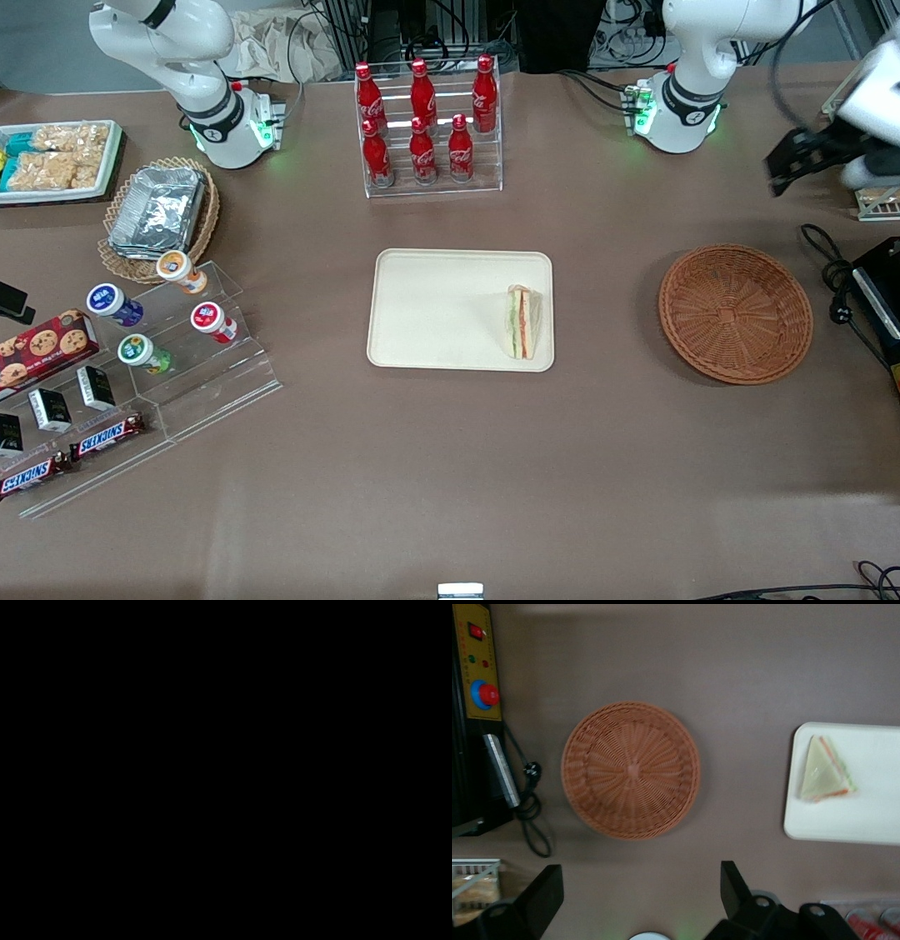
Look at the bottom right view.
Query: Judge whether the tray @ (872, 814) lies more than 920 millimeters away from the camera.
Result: No.
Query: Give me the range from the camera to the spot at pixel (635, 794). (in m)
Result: Somewhere near 0.619 meters.
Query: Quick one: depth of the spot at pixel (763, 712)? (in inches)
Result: Looks like 23.8 inches.
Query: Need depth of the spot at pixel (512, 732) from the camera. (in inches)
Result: I'd estimate 24.5 inches.
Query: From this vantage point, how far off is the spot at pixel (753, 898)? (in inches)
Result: Approximately 4.4 inches.
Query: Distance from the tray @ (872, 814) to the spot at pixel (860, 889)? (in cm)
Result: 18.6 centimeters or so.
